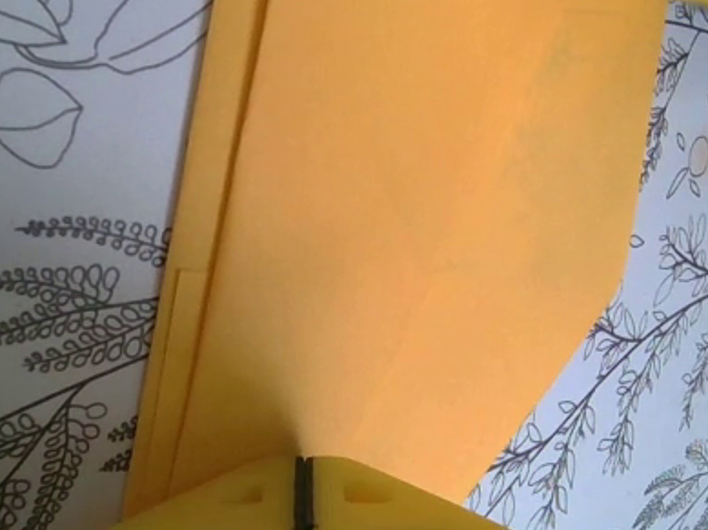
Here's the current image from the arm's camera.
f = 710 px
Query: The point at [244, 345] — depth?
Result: approximately 8.6 centimeters
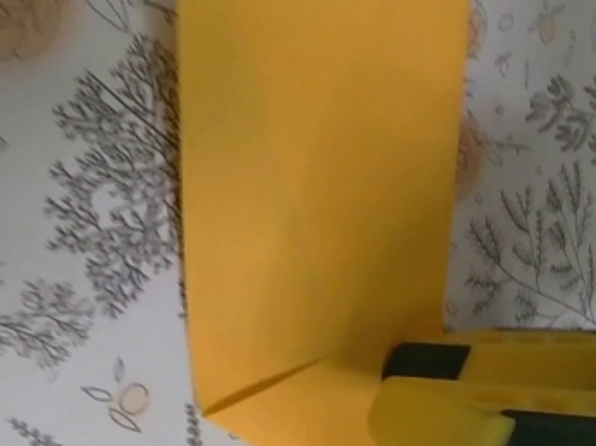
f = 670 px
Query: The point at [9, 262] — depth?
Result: approximately 12.3 centimeters
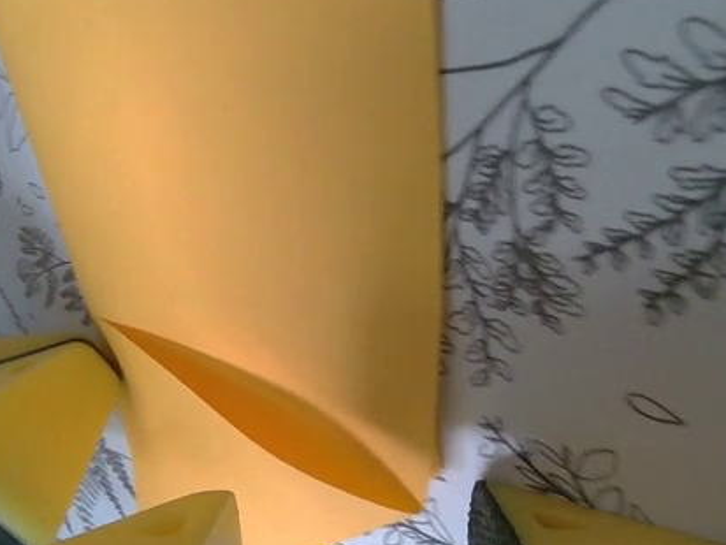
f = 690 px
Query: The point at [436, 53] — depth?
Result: approximately 7.0 centimeters
